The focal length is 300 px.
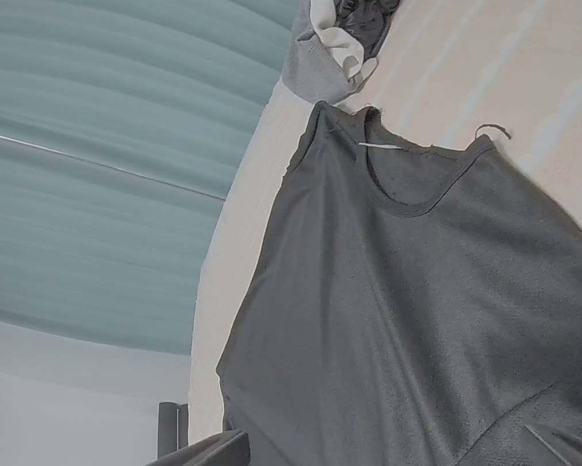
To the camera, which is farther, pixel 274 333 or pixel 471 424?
pixel 274 333

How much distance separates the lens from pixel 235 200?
1.15m

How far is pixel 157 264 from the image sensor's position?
209.4 cm

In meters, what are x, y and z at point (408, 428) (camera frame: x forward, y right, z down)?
(0.150, 0.068, 0.121)

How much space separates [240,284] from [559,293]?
64.4cm

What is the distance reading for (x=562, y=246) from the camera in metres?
0.10

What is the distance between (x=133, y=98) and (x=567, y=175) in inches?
71.70

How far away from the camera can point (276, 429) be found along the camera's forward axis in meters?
0.33

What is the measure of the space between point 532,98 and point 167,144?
70.14 inches

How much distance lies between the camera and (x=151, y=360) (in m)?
2.52

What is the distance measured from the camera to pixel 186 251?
2071 millimetres

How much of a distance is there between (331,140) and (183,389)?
2.72 meters

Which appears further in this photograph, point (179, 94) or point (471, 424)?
point (179, 94)

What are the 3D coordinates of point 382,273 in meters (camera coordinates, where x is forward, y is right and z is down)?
(0.222, 0.070, 0.030)

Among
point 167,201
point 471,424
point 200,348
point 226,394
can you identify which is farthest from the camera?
point 167,201

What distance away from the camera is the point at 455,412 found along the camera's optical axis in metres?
0.12

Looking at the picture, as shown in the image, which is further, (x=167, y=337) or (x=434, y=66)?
(x=167, y=337)

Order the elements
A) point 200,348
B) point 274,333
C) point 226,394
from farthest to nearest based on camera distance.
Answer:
point 200,348 > point 226,394 > point 274,333

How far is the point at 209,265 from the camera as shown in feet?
4.56

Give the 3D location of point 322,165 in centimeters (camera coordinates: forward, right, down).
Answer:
(38.5, 3.8, -8.6)

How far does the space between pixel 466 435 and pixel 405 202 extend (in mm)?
171

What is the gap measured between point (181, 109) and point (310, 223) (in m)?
1.49

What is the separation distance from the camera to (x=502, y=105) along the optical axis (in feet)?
0.53
